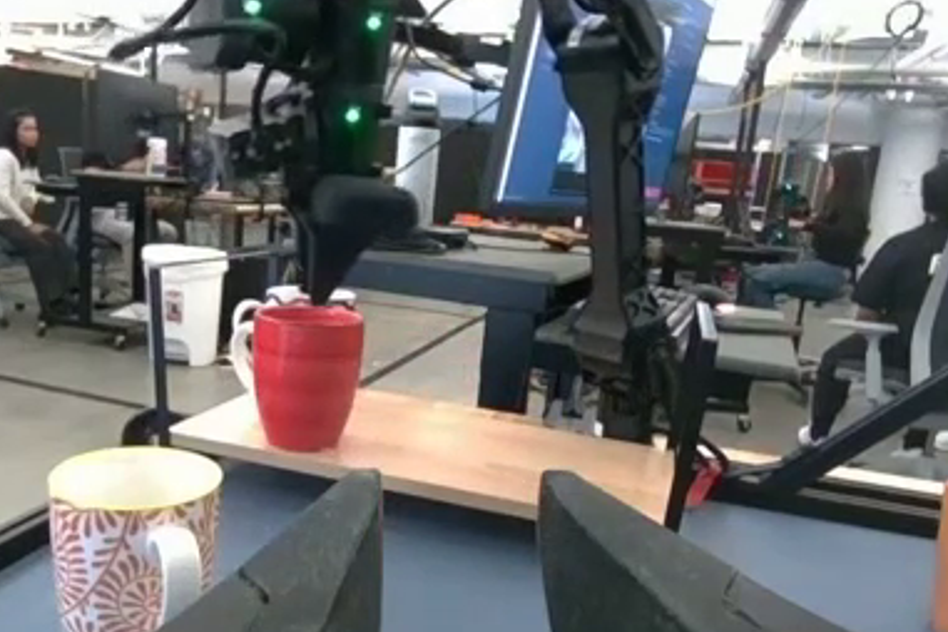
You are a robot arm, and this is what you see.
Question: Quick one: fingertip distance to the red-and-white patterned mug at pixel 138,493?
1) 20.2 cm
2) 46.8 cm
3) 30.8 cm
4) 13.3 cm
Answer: 3) 30.8 cm

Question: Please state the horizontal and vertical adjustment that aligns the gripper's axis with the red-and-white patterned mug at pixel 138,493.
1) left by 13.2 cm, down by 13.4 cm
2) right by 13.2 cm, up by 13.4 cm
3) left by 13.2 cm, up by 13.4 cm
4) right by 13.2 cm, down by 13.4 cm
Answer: 1) left by 13.2 cm, down by 13.4 cm

